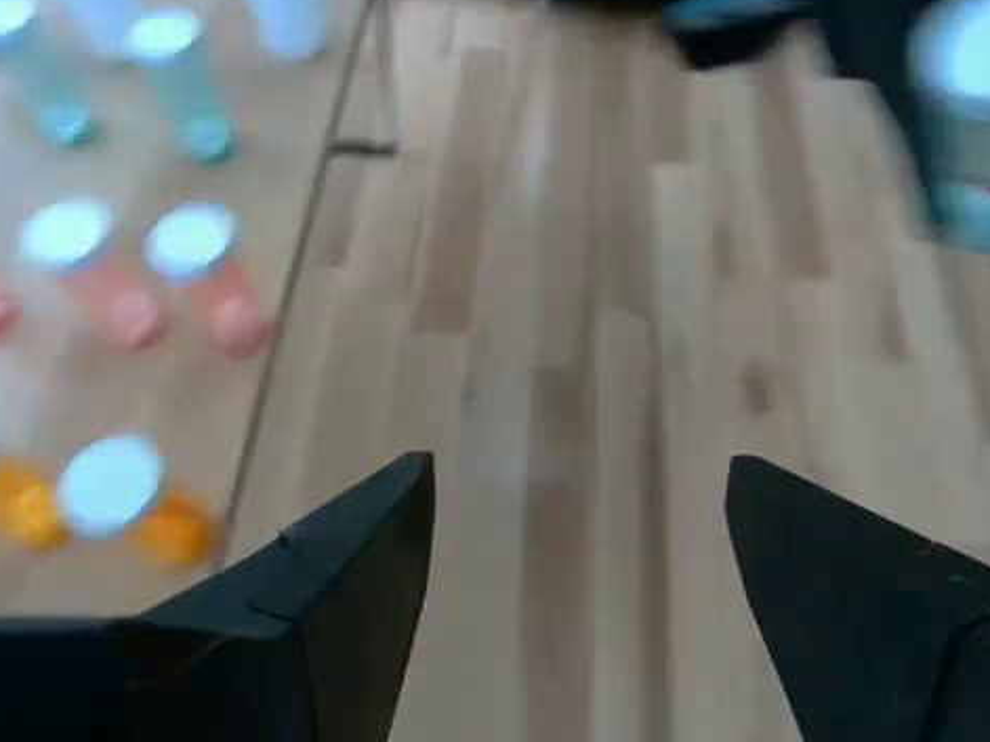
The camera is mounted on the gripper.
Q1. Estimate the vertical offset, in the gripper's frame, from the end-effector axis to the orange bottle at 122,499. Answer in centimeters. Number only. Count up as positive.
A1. -4.3

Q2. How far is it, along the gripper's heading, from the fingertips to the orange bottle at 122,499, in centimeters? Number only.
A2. 6.8

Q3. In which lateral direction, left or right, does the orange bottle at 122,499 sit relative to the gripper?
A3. left

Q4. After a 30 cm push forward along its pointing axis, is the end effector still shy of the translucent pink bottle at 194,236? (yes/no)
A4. No

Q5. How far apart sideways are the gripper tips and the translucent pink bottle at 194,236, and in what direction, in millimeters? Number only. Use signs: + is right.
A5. -124

